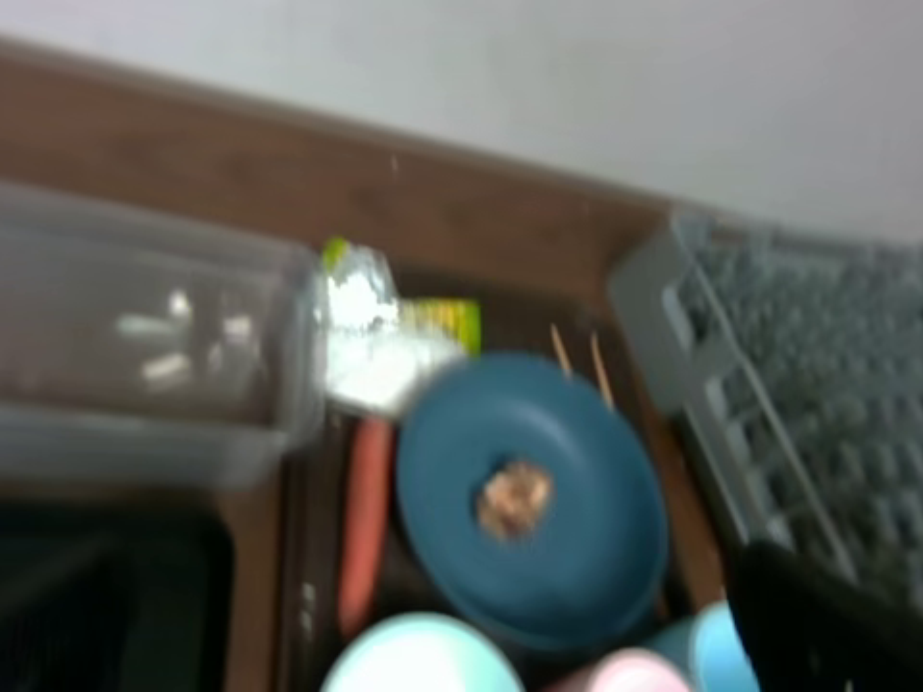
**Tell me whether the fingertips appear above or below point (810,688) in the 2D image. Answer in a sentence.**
In the 2D image, the fingertips are above point (810,688).

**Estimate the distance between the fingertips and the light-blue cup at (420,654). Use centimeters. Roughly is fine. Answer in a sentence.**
I estimate 29 centimetres.

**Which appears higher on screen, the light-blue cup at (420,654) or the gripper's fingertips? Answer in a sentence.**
The gripper's fingertips are higher in the photo.

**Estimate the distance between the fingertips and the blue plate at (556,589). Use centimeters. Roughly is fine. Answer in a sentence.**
I estimate 37 centimetres.

